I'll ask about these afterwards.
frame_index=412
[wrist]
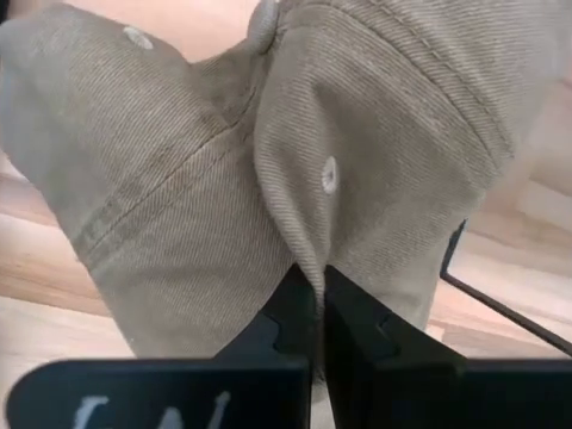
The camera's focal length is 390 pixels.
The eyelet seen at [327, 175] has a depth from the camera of 10.8 centimeters.
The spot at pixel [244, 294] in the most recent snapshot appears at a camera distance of 12.0 centimeters.
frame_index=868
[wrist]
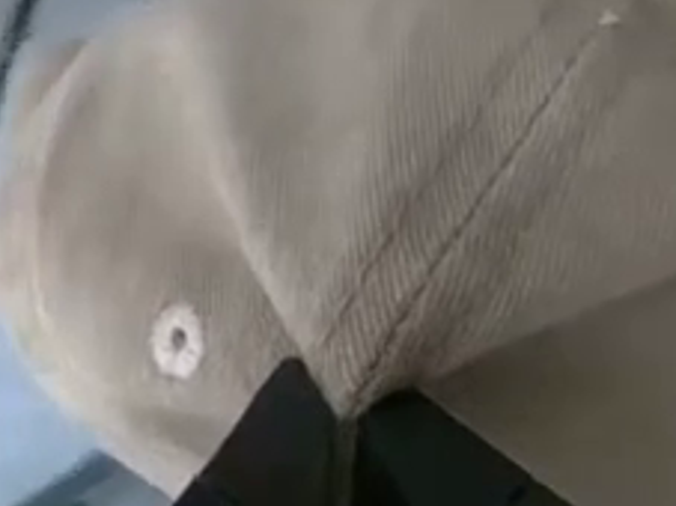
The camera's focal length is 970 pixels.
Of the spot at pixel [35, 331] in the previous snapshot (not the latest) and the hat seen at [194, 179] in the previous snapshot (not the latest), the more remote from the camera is the spot at pixel [35, 331] in the previous snapshot (not the latest).
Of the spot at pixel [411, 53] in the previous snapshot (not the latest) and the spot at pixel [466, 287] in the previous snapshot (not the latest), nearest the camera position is the spot at pixel [411, 53] in the previous snapshot (not the latest).
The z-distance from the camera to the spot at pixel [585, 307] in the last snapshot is 10.9 centimeters.
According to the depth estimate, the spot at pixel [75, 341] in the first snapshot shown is 22.4 centimeters from the camera.
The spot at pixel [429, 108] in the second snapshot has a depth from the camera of 10.7 centimeters.
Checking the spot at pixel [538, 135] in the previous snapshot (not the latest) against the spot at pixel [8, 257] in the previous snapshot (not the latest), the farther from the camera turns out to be the spot at pixel [538, 135] in the previous snapshot (not the latest).
